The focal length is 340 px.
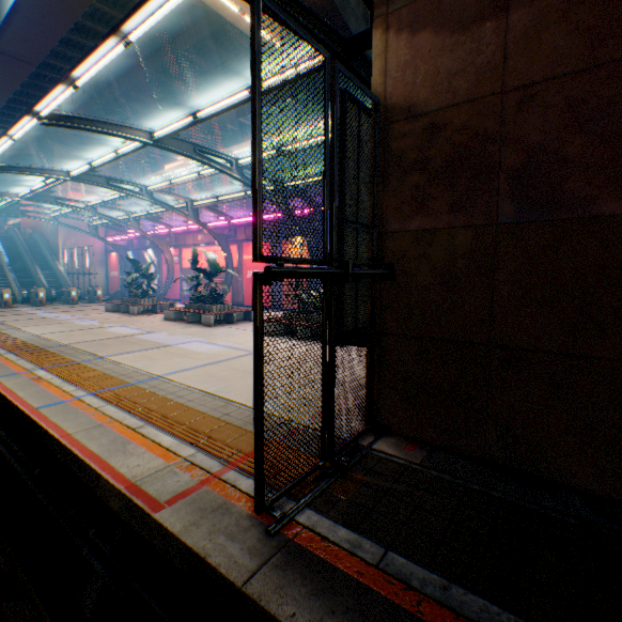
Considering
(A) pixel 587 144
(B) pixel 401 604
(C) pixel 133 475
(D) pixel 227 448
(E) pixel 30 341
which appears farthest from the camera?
(E) pixel 30 341

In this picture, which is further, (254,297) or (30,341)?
(30,341)

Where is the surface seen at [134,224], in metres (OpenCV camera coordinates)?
(-12.97, -6.31, 24.52)

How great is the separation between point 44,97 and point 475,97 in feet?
30.7

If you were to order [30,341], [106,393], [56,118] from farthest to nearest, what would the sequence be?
1. [30,341]
2. [56,118]
3. [106,393]

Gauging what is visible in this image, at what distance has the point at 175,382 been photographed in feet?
25.1

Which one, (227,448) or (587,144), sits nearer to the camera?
(587,144)

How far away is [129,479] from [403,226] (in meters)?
4.78

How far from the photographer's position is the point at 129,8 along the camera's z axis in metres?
16.4

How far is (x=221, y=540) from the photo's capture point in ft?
10.4

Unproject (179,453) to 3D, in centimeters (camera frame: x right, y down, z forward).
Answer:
(-179, 193, 461)

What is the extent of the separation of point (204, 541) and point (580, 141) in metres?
5.48

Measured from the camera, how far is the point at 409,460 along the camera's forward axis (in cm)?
451

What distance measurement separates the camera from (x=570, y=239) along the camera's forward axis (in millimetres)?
3796

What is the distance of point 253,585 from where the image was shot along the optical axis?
2714 mm

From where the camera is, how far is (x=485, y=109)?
4.15 m

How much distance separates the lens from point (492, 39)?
4046 mm

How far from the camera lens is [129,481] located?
13.1ft

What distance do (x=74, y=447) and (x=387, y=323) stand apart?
4.81 metres

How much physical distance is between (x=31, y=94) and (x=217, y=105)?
25789 millimetres

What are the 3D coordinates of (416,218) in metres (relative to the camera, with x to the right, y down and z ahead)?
(1.45, -1.28, 4.74)

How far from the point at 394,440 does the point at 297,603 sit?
2.79m

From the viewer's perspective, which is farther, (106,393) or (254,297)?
(106,393)
